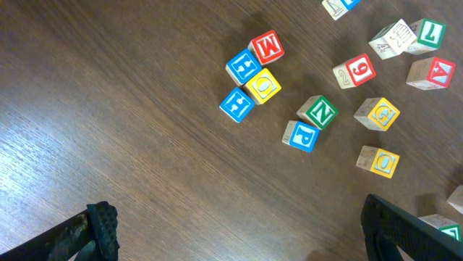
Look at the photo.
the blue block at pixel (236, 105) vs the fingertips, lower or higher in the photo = higher
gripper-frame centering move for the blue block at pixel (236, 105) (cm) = 1 to the right and 2 down
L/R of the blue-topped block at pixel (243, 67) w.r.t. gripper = right
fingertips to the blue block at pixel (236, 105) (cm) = 19
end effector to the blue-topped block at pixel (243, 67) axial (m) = 0.20
